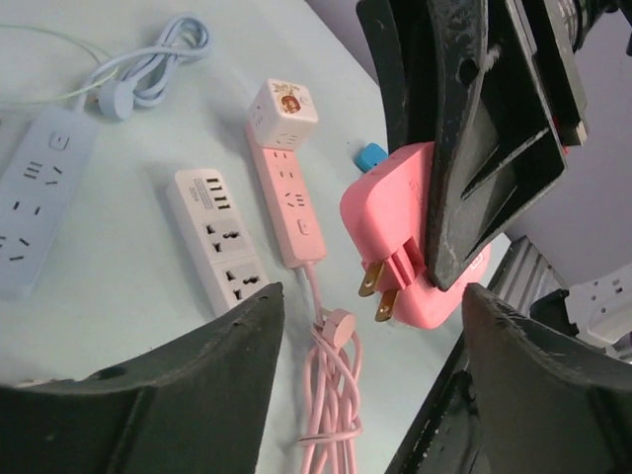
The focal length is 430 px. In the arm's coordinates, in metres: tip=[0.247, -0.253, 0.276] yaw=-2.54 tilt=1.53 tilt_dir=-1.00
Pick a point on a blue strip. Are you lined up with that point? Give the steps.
Blue strip: pixel (15, 211)
Going straight down, the gripper lands at: (175, 437)
Offset right in the picture ≈ -0.159 m
Offset up in the picture ≈ 0.130 m
Picture right, in the arm's axes = (cos(yaw), sin(yaw)) = (cos(-2.54), sin(-2.54)) = (-0.824, -0.566)
Picture up, in the arm's axes = (-sin(yaw), cos(yaw)) = (0.566, -0.824)
Move = offset right × picture right + offset up × picture up = -0.159 × (-0.824, -0.566) + 0.130 × (0.566, -0.824) = (0.205, -0.017) m
New position = tip + move = (0.247, -0.253) + (0.205, -0.017) = (0.452, -0.270) m
Distance to move = √(0.205² + (-0.017)²) = 0.206 m
Lined up (within 0.02 m)? 0.206 ≥ 0.02, so no
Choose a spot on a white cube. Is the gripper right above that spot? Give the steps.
White cube: pixel (284, 110)
Going straight down, the gripper lands at: (175, 437)
Offset right in the picture ≈ 0.006 m
Offset up in the picture ≈ 0.313 m
Picture right, in the arm's axes = (cos(yaw), sin(yaw)) = (cos(-2.54), sin(-2.54)) = (-0.824, -0.566)
Picture up, in the arm's axes = (-sin(yaw), cos(yaw)) = (0.566, -0.824)
Move = offset right × picture right + offset up × picture up = 0.006 × (-0.824, -0.566) + 0.313 × (0.566, -0.824) = (0.172, -0.261) m
New position = tip + move = (0.247, -0.253) + (0.172, -0.261) = (0.419, -0.514) m
Distance to move = √(0.172² + (-0.261)²) = 0.313 m
Lined up (within 0.02 m)? 0.313 ≥ 0.02, so no
